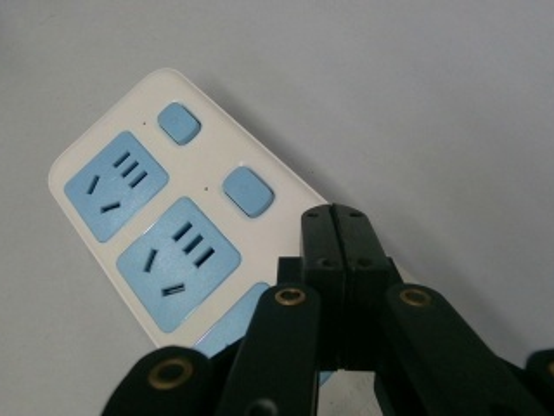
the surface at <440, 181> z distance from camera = 13.9 centimeters
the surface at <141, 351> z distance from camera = 14.9 centimeters
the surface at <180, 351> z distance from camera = 6.1 centimeters
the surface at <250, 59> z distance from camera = 18.2 centimeters
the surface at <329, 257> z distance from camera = 7.9 centimeters
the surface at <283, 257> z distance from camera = 10.8 centimeters
